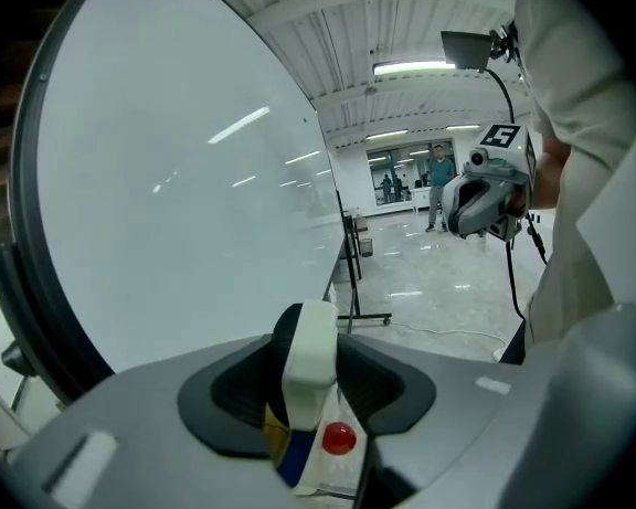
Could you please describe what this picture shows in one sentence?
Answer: A gripper holds a white and black eraser-like object beside a large whiteboard in a bright room, with a person holding a similar device on the right and another person standing in the background.
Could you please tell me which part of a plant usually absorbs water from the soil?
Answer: The roots usually absorb water from the soil.
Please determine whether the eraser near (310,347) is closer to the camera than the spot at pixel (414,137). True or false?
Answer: true
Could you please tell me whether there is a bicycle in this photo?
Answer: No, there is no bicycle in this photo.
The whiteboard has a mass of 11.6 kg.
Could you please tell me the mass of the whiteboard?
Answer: The whiteboard has a mass of 11.6 kg.
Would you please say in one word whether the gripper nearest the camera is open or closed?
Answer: Closed
